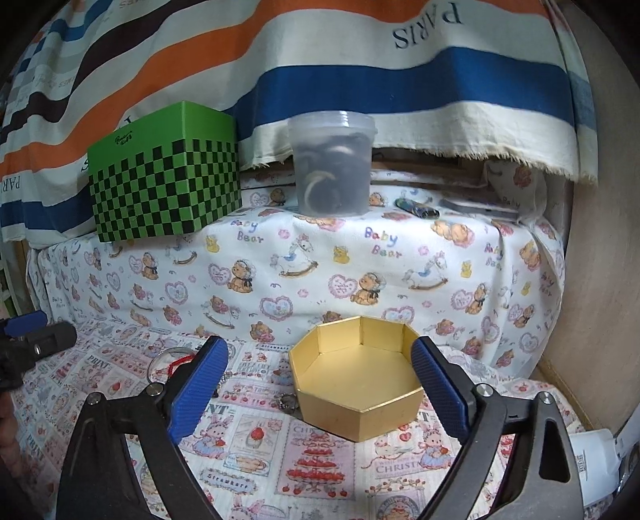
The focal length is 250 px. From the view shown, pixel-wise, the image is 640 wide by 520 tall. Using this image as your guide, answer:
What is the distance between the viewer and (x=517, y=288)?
0.222m

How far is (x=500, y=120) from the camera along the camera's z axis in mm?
143

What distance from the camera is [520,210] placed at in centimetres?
23.2

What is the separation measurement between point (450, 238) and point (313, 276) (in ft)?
0.460

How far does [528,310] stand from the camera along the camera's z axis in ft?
0.767

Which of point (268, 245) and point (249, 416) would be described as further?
point (268, 245)

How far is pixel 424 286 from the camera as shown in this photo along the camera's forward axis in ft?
0.760

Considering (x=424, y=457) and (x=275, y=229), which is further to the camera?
(x=275, y=229)

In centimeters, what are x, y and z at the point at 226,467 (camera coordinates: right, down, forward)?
(-6.9, 14.6, 12.7)

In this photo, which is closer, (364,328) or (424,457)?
(424,457)

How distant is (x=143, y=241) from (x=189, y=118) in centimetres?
15.7

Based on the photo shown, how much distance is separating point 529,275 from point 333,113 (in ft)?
0.927

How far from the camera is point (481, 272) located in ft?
0.733

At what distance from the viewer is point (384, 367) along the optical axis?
0.228 metres

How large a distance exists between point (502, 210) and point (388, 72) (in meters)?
0.219

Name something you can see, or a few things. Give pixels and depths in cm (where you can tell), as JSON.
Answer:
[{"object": "lidded clear tub", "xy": [332, 160]}, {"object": "small charm", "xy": [289, 400], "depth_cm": 20.0}, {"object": "gold box", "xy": [360, 380], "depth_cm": 21.5}, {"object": "wall", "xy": [600, 280]}]

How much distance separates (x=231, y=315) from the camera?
0.271 m

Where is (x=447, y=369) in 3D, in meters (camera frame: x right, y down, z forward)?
(0.047, 0.037, 0.077)
